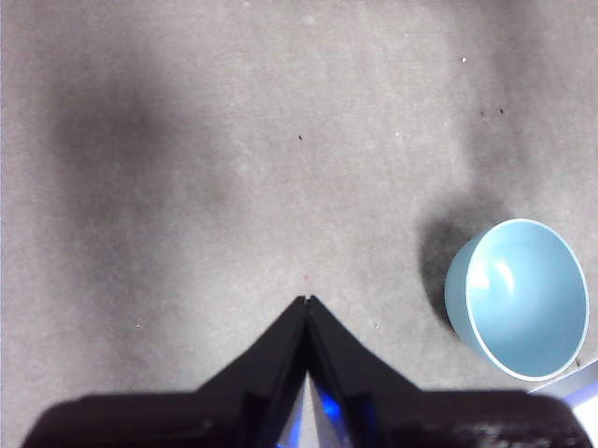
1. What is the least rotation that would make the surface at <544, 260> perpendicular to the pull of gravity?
68 degrees.
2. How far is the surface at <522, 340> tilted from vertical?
32 degrees.
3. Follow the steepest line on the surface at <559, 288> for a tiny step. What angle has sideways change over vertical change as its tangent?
24 degrees.
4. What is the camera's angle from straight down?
21 degrees.
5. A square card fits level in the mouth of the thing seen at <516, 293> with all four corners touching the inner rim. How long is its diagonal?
10.8 cm.
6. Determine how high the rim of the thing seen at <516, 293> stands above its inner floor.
5.5 cm.
